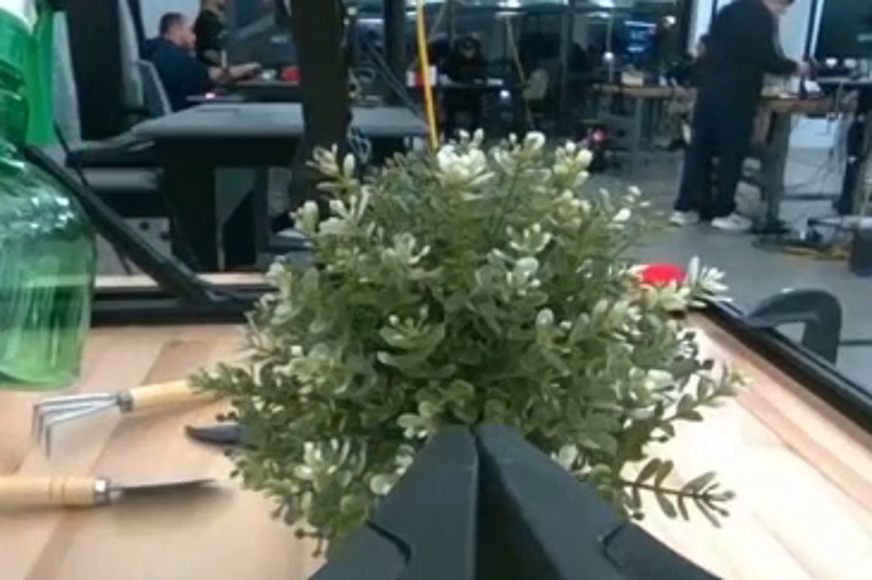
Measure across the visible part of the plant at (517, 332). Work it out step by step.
Actual size ≈ 15.1 cm
Opposite edges: (252, 347), (684, 323)
Size in the image = sqrt((684 - 252)^2 + (347 - 323)^2) = 433 px
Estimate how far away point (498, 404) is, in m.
0.239
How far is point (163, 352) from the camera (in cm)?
68.5
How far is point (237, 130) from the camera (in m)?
1.184
